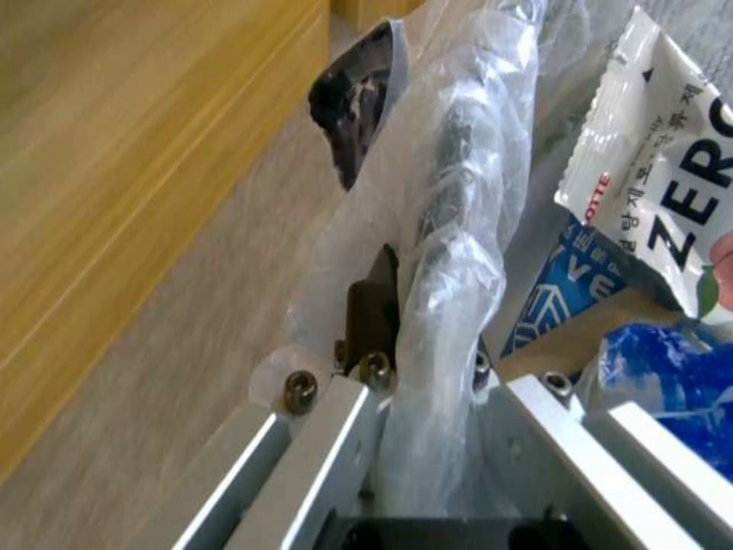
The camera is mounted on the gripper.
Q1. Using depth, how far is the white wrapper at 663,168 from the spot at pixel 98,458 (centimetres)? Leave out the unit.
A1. 46.1

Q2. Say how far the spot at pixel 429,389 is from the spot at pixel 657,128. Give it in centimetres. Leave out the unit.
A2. 13.4

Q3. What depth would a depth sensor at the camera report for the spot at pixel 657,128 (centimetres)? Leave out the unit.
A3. 14.9

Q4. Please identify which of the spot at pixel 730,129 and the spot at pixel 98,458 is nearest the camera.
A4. spot at pixel 730,129

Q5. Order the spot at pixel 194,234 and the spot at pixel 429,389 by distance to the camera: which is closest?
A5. spot at pixel 429,389

